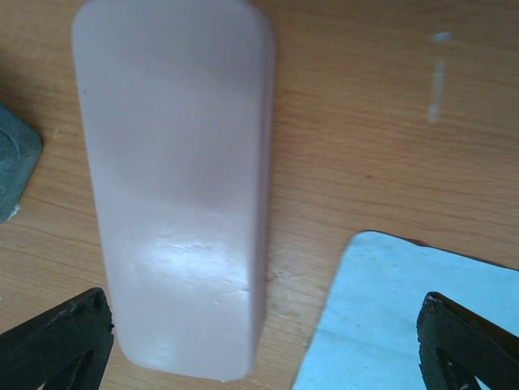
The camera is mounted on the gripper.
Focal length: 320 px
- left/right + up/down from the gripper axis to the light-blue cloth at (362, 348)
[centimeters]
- It's 5.4 cm right and 7.9 cm down in the gripper's frame.
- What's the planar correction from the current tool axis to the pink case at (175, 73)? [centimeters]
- The in-plane displacement from the gripper axis to the pink case at (175, 73) amounts to 3.0 cm left and 6.0 cm up.
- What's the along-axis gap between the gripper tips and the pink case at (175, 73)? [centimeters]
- The pink case at (175, 73) is 4.2 cm ahead.
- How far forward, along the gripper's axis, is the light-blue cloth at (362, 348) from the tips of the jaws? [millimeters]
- The light-blue cloth at (362, 348): 42 mm.
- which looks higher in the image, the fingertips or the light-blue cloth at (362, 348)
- The fingertips are higher in the image.
